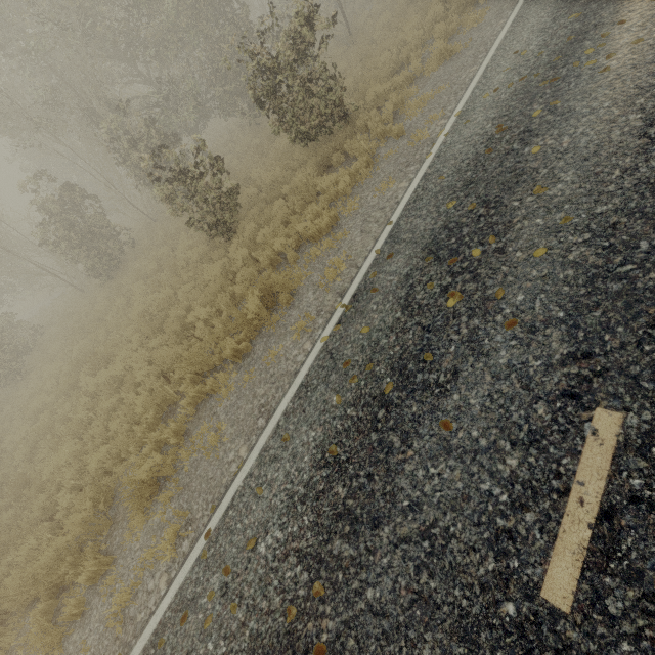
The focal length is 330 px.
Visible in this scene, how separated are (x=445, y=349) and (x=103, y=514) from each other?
7.15 m

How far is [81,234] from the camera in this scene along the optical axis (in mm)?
15039

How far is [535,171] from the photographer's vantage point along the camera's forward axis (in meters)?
4.62

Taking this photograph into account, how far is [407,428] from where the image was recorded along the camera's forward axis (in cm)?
360

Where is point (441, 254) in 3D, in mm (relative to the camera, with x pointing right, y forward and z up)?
(1675, 4809, 1074)

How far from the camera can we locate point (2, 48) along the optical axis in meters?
13.7

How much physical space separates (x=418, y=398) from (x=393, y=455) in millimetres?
687

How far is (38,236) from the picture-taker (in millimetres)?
14109

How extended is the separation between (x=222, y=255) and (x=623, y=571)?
1018 centimetres

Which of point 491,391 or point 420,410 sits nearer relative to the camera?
point 491,391

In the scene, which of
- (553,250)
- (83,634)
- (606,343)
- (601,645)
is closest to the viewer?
(601,645)

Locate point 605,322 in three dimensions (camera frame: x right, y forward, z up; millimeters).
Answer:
(2598, 3062, 43)

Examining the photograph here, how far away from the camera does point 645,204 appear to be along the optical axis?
347 centimetres

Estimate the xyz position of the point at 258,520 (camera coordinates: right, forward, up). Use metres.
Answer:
(-0.86, 4.09, -2.41)

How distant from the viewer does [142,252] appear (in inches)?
642

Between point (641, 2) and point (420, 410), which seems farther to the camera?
point (641, 2)

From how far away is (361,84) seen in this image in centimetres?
1070

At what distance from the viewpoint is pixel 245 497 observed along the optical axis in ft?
14.6

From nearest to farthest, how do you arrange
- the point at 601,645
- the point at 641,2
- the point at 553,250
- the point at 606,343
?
1. the point at 601,645
2. the point at 606,343
3. the point at 553,250
4. the point at 641,2

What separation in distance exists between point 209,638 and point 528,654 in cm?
323

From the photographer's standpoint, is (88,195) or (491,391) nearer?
(491,391)

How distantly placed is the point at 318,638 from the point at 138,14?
20361mm

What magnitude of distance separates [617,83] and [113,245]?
19766 mm
